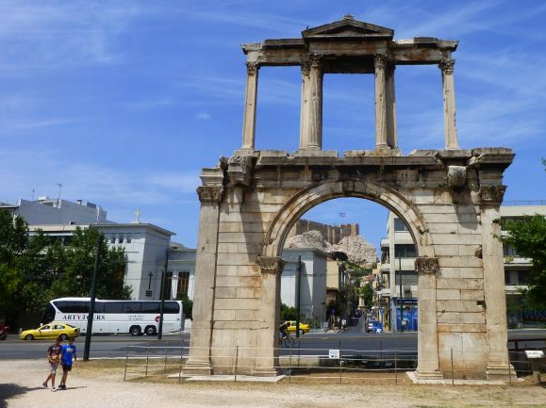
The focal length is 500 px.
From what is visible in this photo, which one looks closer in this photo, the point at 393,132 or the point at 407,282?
the point at 393,132

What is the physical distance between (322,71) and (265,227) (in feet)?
22.2

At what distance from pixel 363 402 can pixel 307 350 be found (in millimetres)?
14556

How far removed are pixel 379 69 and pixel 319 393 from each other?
11529 millimetres

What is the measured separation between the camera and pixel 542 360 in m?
16.5

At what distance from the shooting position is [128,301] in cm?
4489

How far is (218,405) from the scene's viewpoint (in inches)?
469

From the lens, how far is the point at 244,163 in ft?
56.0

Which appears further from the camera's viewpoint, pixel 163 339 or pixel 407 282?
pixel 407 282

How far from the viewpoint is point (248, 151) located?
59.8 feet

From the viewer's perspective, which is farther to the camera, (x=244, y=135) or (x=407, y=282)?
(x=407, y=282)

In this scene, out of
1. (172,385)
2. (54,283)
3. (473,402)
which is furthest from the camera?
(54,283)

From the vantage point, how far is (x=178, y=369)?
19160 mm

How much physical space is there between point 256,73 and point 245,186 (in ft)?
15.3

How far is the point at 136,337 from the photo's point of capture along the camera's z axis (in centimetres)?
4201

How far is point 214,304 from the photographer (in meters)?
17.2

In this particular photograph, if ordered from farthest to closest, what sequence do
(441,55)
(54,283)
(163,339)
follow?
(54,283) > (163,339) > (441,55)

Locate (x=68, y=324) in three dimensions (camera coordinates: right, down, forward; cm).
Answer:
(-1788, 1055, 4345)

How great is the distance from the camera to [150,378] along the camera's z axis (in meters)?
16.7

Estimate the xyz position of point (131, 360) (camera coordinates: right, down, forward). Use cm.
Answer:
(-637, 704, 2238)

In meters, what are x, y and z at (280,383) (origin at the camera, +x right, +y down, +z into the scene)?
(0.24, 5.64, 15.58)

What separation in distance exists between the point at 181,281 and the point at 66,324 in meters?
22.7

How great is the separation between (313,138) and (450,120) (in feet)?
16.4
